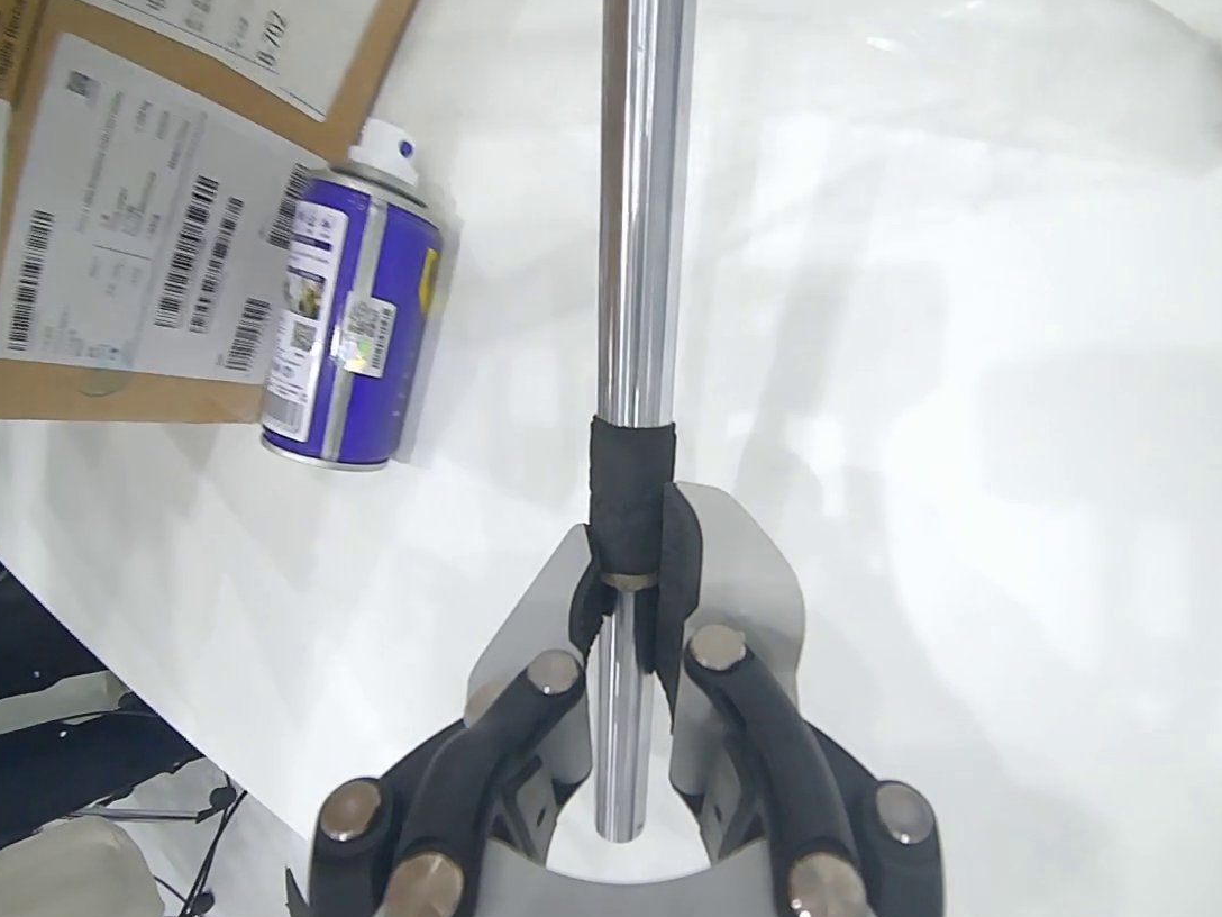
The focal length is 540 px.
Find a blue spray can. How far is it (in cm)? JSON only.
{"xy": [365, 251], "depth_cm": 17.6}
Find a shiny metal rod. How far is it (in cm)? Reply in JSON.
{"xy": [639, 65], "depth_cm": 8.2}
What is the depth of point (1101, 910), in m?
0.146
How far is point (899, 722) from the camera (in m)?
0.163
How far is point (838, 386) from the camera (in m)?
0.157
